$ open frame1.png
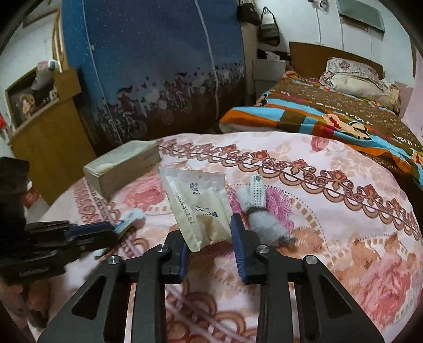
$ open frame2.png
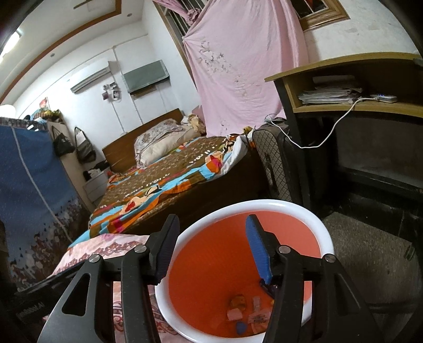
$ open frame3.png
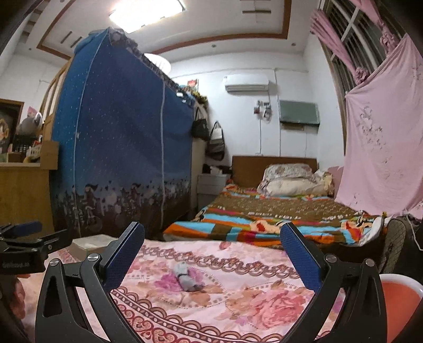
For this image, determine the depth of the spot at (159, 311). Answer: 151 mm
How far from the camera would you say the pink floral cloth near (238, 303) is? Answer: 176 mm
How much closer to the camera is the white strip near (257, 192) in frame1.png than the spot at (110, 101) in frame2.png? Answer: 1933 mm
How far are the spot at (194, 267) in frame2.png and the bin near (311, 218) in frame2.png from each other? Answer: 231 mm
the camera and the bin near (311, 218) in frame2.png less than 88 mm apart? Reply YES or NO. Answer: NO
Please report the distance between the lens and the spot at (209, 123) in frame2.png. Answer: 1738 mm
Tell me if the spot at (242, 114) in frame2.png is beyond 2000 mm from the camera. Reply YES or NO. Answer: NO
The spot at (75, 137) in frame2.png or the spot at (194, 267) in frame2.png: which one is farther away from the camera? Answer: the spot at (75, 137) in frame2.png
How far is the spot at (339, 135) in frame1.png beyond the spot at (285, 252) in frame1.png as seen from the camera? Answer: 285 mm
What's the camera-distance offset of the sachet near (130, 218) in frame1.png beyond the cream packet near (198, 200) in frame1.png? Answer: 42 mm
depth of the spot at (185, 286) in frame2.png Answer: 241 mm
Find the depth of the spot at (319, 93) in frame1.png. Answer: 937 mm
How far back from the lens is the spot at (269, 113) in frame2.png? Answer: 992 mm
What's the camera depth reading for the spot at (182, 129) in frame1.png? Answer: 937 mm
